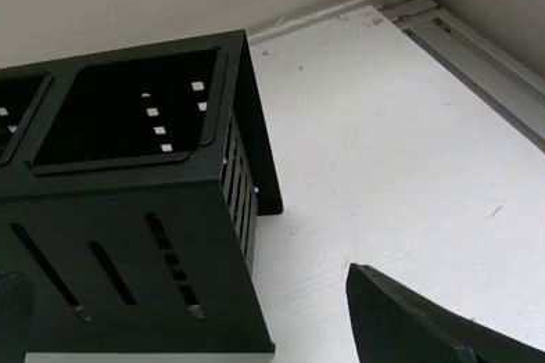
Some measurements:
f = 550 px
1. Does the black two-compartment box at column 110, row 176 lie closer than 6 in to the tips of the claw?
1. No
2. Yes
2
